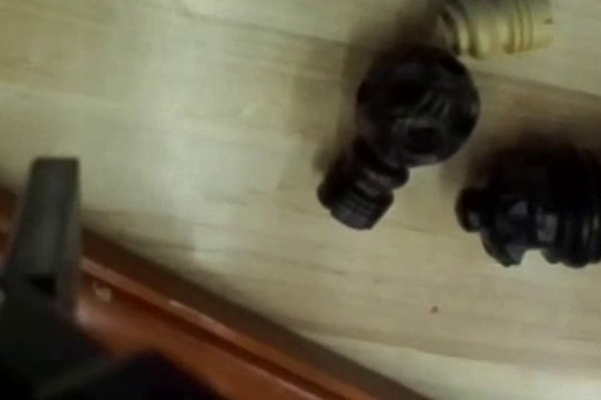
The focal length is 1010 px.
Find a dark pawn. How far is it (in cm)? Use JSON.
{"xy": [414, 94], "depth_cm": 21.9}
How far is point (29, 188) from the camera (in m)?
0.141
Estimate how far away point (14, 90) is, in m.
0.240
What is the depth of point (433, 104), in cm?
21.8
